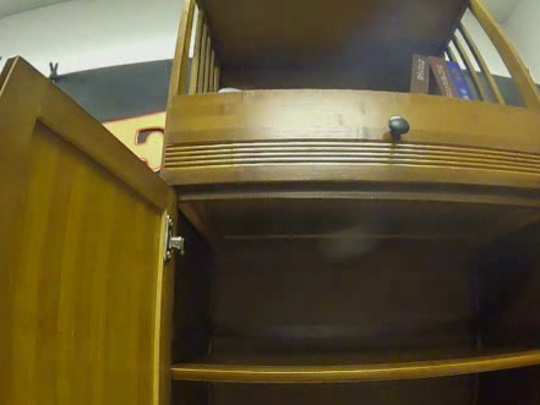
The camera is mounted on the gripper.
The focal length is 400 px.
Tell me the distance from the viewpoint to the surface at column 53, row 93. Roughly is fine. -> 23 cm.
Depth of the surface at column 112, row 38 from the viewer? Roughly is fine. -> 208 cm.
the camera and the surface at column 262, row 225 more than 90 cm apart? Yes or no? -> No.
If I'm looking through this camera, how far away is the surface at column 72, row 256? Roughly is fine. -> 25 cm.
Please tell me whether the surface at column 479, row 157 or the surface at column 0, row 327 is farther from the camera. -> The surface at column 479, row 157.
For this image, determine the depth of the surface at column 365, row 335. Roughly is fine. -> 72 cm.
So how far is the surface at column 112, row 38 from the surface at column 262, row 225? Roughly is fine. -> 207 cm.
